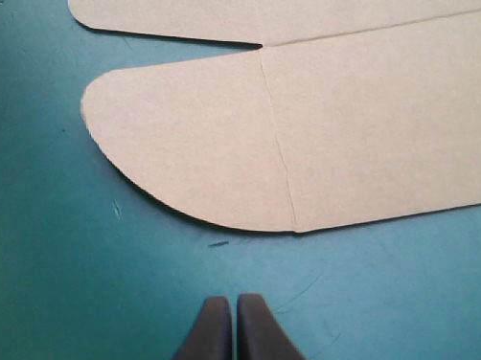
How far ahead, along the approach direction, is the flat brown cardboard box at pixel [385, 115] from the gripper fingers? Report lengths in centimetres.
13.5 centimetres

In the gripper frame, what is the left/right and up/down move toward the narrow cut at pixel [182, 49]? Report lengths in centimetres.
left by 2.4 centimetres, up by 6.1 centimetres

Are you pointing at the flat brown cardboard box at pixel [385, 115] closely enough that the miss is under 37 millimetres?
no

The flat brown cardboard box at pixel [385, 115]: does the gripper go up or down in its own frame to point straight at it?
up

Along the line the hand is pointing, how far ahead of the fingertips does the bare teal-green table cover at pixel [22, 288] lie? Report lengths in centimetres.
9.2 centimetres

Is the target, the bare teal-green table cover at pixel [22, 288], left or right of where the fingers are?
left

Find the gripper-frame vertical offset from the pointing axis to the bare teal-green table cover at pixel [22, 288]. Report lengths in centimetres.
down by 4.1 centimetres

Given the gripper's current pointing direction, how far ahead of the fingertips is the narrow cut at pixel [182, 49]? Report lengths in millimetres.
164 millimetres

